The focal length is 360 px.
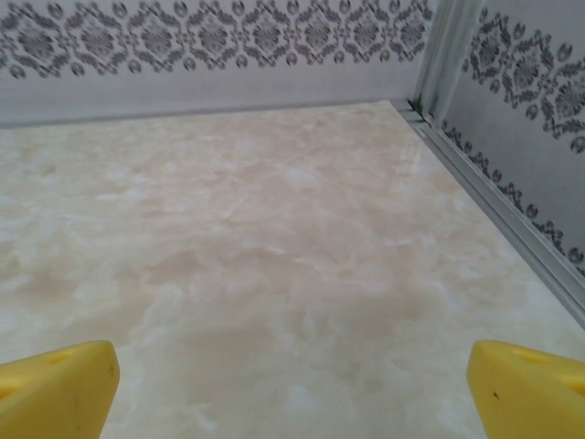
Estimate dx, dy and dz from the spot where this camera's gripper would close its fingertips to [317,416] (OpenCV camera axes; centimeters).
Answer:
(1.2, 6.3, 8.9)

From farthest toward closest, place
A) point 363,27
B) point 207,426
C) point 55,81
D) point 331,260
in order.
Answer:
1. point 363,27
2. point 55,81
3. point 331,260
4. point 207,426

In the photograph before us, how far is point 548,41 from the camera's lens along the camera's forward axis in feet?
1.041

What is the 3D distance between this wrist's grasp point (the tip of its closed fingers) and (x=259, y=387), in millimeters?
113

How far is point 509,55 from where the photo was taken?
0.356 meters

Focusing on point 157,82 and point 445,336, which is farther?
point 157,82

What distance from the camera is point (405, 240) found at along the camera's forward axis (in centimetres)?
27.5

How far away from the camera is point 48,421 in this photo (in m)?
0.069

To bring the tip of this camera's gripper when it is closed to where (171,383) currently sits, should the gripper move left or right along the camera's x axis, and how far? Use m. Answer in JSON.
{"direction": "left", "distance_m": 0.065}

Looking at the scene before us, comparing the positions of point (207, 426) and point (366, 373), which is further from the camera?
point (366, 373)

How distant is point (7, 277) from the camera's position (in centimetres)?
22.8

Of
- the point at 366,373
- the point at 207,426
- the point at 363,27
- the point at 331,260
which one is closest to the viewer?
the point at 207,426

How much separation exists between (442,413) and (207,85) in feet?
1.249

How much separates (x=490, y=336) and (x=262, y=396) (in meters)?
0.144

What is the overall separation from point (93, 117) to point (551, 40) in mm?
462

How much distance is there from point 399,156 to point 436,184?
0.048 m

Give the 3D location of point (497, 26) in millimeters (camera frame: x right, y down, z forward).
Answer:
(210, -202, 365)

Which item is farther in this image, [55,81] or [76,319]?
[55,81]

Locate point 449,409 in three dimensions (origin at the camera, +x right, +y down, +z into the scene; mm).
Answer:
(83, 99, 189)

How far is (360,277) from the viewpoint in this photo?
0.247 m

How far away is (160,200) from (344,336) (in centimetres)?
17.7

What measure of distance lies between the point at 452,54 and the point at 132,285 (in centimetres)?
41.8

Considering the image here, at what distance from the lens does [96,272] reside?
0.235m

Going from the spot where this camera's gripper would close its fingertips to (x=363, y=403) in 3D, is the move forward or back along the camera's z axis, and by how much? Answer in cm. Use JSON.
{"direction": "forward", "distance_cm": 9.5}

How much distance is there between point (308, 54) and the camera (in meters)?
0.410

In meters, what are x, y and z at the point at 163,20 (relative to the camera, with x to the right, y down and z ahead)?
(-0.130, -0.203, 0.356)

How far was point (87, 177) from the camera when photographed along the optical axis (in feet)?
0.991
